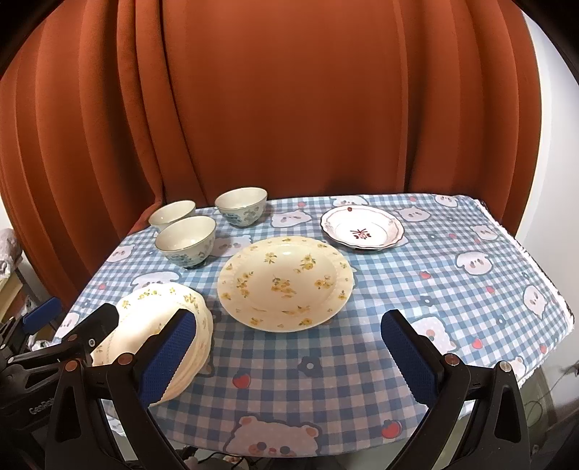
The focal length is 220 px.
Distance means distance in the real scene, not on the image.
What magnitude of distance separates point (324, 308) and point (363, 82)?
20.95 inches

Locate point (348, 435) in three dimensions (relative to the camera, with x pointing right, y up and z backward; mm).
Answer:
(65, -201, -169)

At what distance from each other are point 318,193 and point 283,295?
1.285ft

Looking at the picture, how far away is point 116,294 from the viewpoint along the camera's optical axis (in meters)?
0.362

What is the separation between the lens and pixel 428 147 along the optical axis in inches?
20.64

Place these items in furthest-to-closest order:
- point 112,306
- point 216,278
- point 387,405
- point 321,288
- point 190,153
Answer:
point 190,153, point 216,278, point 321,288, point 387,405, point 112,306

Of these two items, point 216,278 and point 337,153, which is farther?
point 337,153

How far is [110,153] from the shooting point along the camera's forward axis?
1.585ft

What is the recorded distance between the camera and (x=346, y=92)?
44.4 centimetres

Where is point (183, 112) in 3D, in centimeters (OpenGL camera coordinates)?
(-27.3, 35.6, -45.7)

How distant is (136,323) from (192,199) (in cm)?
43.2

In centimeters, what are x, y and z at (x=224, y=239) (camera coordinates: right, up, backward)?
(-14.5, 2.0, -49.8)

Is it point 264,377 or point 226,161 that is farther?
point 226,161

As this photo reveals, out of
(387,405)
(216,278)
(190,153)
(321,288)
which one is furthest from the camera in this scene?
(190,153)

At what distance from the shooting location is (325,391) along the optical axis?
21.7cm

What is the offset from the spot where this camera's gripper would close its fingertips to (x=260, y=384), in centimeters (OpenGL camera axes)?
(-3.4, -12.8, -10.1)

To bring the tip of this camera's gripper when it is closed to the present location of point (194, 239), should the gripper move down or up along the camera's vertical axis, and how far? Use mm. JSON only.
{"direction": "up", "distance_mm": 55}

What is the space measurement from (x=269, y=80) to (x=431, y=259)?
54.9cm

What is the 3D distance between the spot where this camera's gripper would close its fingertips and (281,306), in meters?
0.195

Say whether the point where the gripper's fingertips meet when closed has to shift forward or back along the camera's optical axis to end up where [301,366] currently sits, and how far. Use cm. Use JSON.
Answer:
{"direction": "forward", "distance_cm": 11.9}

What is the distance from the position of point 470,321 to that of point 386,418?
0.211m

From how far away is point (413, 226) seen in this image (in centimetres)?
49.0

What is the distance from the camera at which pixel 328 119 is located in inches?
19.46

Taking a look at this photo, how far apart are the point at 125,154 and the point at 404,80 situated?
847mm

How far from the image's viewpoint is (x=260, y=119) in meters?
0.493

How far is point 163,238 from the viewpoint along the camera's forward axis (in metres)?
0.403

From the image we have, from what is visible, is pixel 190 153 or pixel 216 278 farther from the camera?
pixel 190 153
